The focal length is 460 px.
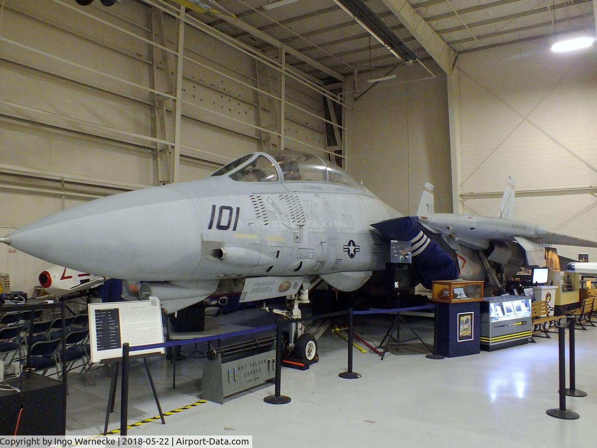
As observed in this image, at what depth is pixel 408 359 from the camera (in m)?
6.92

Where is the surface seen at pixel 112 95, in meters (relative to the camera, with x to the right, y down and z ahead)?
(-4.38, -3.01, 10.84)

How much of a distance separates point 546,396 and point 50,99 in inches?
398

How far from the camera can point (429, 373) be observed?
240 inches

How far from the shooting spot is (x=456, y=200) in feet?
52.1

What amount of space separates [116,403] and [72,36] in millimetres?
8503

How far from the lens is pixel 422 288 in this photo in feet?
55.3

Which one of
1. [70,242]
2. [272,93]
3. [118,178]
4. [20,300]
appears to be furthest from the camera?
[272,93]

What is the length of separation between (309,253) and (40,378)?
313cm

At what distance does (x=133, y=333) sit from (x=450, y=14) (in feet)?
43.9

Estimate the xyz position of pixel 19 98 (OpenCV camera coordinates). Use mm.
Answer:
(-5500, -2466, 9045)

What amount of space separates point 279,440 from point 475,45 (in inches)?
610

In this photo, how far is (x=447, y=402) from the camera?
4.86 meters

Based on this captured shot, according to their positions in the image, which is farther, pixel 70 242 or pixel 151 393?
pixel 151 393

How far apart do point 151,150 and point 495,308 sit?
8.62 meters

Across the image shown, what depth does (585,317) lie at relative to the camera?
39.7 feet

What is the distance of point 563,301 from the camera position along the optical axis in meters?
10.5

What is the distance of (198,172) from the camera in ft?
42.7

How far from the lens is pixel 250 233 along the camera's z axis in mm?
5027

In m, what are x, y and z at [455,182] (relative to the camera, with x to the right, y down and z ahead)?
(5.37, -1.43, 15.90)

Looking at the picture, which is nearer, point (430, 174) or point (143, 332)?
point (143, 332)

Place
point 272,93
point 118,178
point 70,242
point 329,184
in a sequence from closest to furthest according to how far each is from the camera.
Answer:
point 70,242 → point 329,184 → point 118,178 → point 272,93

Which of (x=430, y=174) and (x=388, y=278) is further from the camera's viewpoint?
(x=430, y=174)
